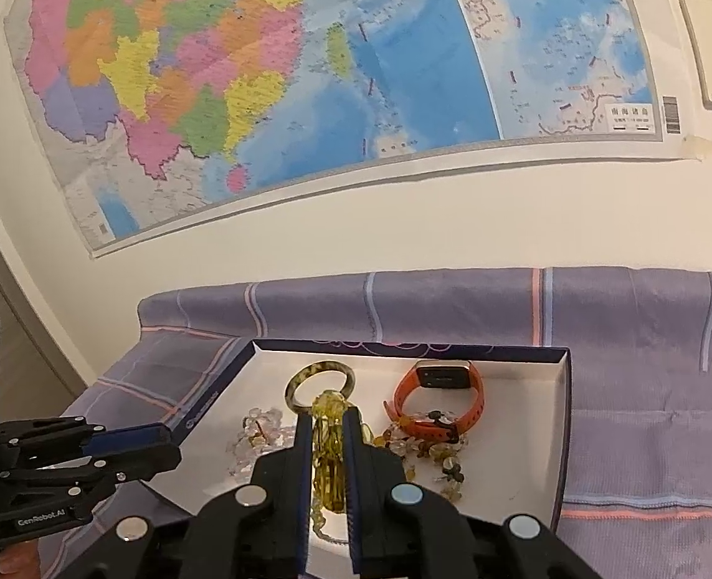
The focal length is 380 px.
<question>Give the depth of the spot at pixel 618,191 relative to the camera. Give it in inches.</question>
<answer>9.6</answer>
<question>For this image, determine the depth of the spot at pixel 572,478. Give it in inches.</question>
<answer>7.3</answer>
<question>How far does the camera sit from the spot at pixel 228,439, in inches?</question>
<answer>12.1</answer>
<question>Which has the larger distance to the camera, the spot at pixel 123,448 or the spot at pixel 389,44?</question>
<answer>spot at pixel 389,44</answer>
